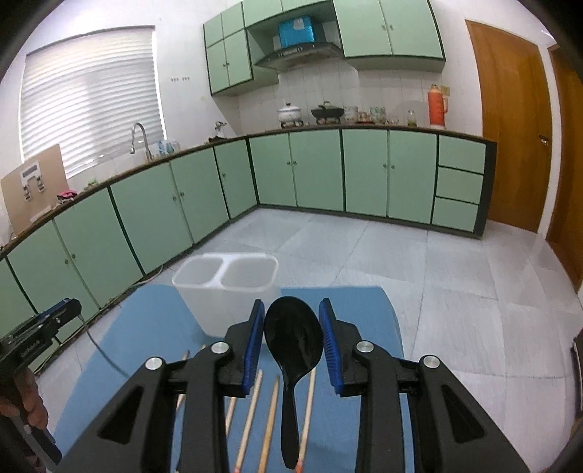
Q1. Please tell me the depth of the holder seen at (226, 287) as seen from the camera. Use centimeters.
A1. 26.8

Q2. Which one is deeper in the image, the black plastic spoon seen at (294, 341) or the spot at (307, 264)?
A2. spot at (307, 264)

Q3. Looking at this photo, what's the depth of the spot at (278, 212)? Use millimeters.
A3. 2191

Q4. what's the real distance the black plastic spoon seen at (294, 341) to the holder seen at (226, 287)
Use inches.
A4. 7.0

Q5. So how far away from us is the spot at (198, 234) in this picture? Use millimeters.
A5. 1705

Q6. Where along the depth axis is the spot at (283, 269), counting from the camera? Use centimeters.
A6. 136.5

